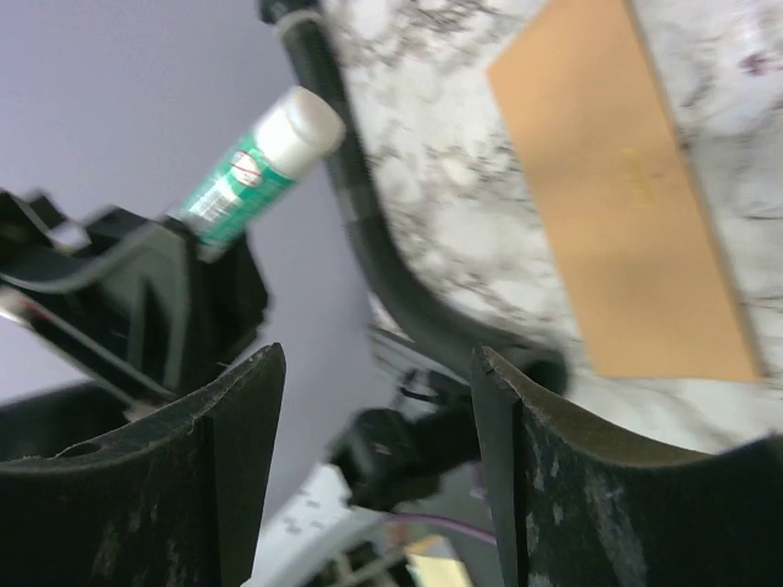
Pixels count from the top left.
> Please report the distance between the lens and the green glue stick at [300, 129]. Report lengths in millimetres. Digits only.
119
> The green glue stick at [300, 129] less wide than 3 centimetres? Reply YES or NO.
YES
